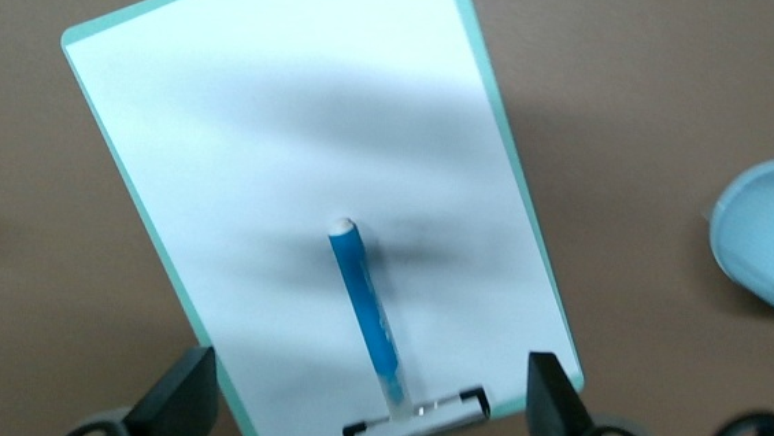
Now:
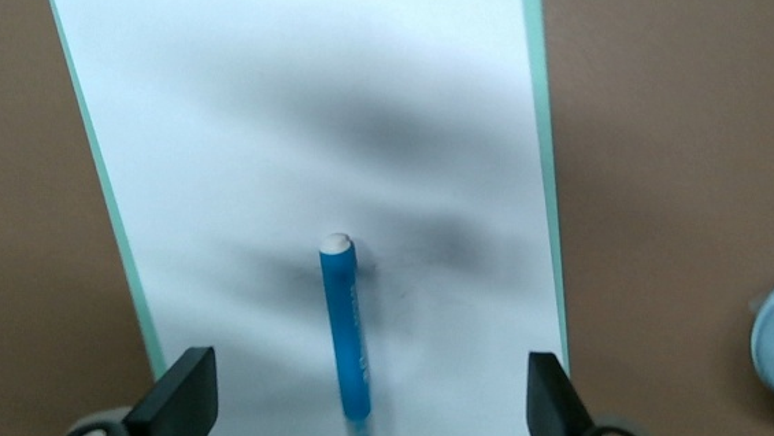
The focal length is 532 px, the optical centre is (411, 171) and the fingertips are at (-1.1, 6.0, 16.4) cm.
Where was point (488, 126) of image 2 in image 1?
[453, 122]
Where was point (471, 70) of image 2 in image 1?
[429, 76]
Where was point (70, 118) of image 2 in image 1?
[106, 164]
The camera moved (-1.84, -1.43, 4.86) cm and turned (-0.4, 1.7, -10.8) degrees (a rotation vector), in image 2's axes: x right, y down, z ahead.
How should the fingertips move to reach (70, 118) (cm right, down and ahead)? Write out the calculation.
In image 1: (106, 164)
Lens distortion: small
Without the rotation = (106, 164) rotated by (0.4, -1.7, 10.8) degrees = (92, 101)
Parallax in x = 92 - 70 = 22 px
Pixels from centre = 92 - 411 = -319 px
Depth = (focal length * move right - pixels from centre * move ahead) / parallax = (532 * (-1.84) - (-319) * 4.86) / 22 = (-978.88 - (-1550.34)) / 22 = 571.46 / 22 = 26.0 cm
Right of the camera: about -16.9 cm
Down from the camera: about -2.6 cm
Offset = (right, down, depth) - fingertips = (-16.9, -2.6, 26.0) - (-1.1, 6.0, 16.4) = (-15.8, -8.6, 9.6) cm
If I closed now, would that point be between the fingertips? no
